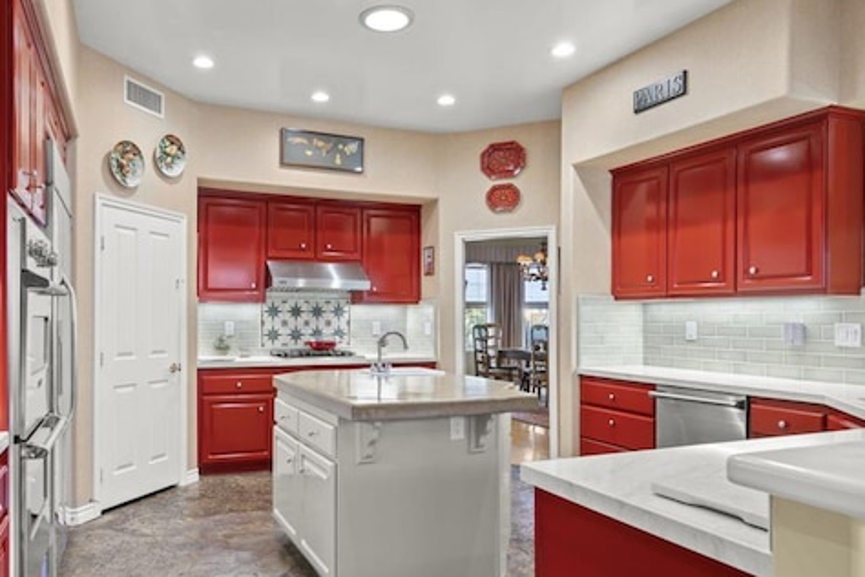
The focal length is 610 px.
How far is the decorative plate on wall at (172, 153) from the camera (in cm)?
430.5
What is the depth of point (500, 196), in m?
5.188
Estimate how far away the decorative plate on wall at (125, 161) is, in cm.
392.1
